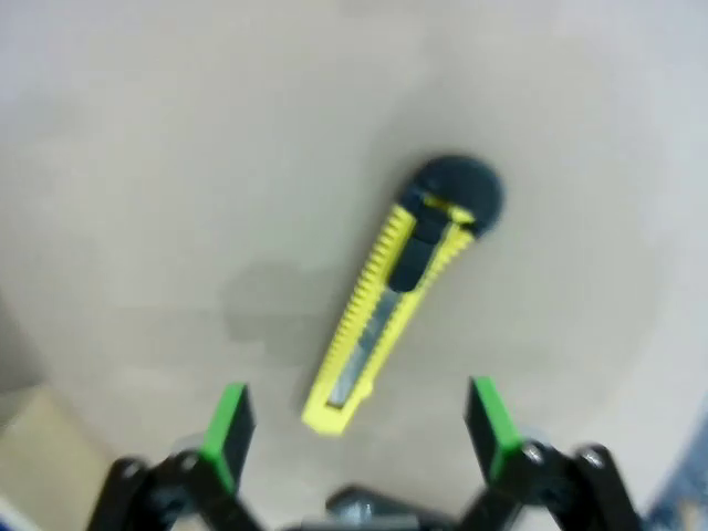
Q1. Camera-wise, pixel column 127, row 100 or pixel column 21, row 352, which is closer?
A1. pixel column 127, row 100

Q2. Distance from pixel column 393, row 461 to pixel column 21, row 352? (Unit: cm) Digits only.
A2. 23.9

Q3. What depth would a depth sensor at the camera report for pixel column 122, row 372? (Unit: cm) Digits only.
A3. 18.6

Q4. Which one is less deep in the scene, pixel column 374, row 212 or pixel column 393, row 461?
A4. pixel column 374, row 212

Q5. So how far away from us is pixel column 669, row 349 in this picture? (Unit: cm) Digits only.
A5. 18.8

Q6. Pixel column 127, row 100 and pixel column 669, row 349: distance? (Unit: cm) Digits only.
A6. 30.9

Q7. Depth reading at pixel column 125, row 447? (Unit: cm) Digits only.
A7. 21.5

